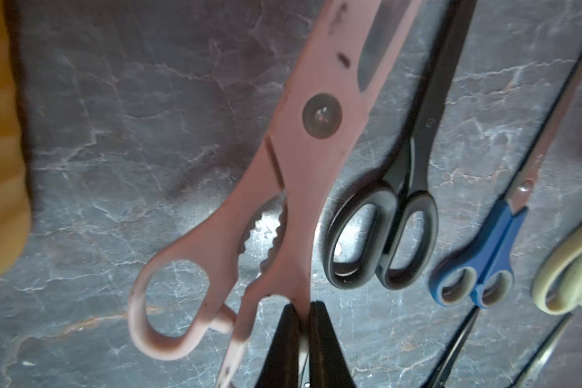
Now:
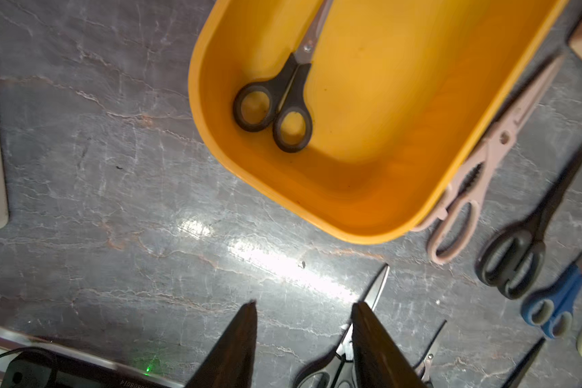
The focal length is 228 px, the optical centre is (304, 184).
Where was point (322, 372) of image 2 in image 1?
out of view
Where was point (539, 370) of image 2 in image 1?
[482, 338]
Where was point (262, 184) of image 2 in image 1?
out of view
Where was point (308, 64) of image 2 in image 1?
out of view
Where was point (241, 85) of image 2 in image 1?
out of view
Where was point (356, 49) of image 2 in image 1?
out of view
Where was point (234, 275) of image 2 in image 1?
out of view
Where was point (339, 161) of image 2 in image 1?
out of view
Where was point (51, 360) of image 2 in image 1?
out of view
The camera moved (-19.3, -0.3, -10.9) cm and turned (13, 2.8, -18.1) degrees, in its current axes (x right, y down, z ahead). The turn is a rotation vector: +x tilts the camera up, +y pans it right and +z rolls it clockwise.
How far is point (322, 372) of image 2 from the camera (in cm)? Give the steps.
Same point in image 1: out of view, so can't triangulate
Depth ≈ 23.0 cm
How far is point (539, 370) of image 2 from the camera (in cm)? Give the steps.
Same point in image 1: (482, 338)
Lens distortion: small, but non-square pixels can throw off triangulation
Depth ≈ 27.6 cm
